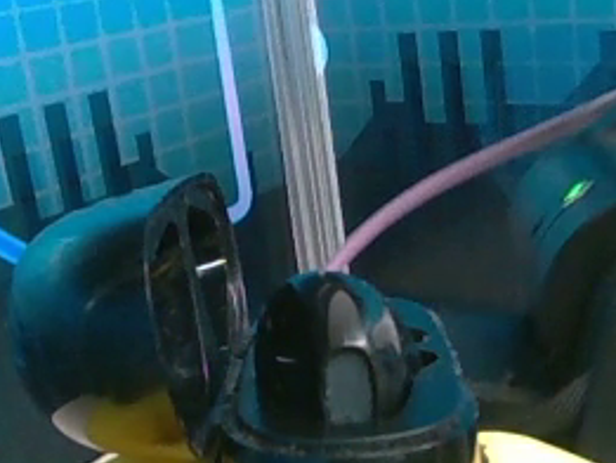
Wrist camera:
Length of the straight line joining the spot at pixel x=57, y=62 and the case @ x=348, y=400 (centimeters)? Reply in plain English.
The Euclidean distance from the spot at pixel x=57, y=62 to the case @ x=348, y=400 measures 69.7cm.
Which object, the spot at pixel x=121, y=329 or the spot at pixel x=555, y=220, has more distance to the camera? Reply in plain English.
In this photo, of the spot at pixel x=121, y=329 and the spot at pixel x=555, y=220, the more distant one is the spot at pixel x=555, y=220.
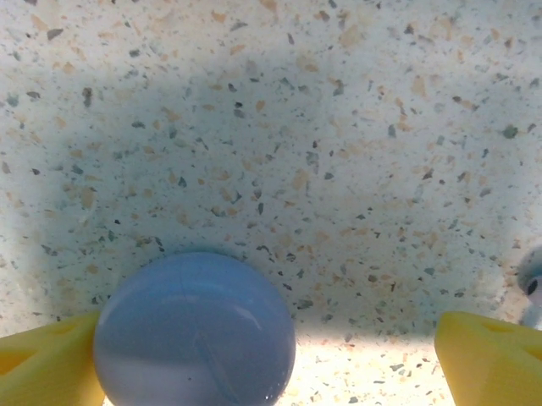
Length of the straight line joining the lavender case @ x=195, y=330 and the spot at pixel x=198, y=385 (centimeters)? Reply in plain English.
The Euclidean distance from the lavender case @ x=195, y=330 to the spot at pixel x=198, y=385 measures 1.5cm.
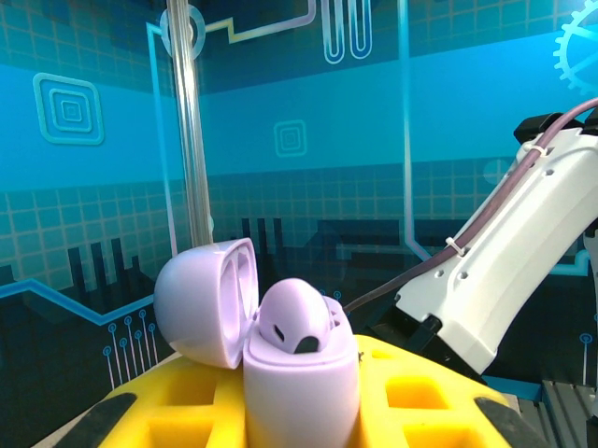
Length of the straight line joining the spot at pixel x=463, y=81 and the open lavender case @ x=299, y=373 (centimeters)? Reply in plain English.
The Euclidean distance from the spot at pixel x=463, y=81 to the open lavender case @ x=299, y=373 measures 70.0cm.
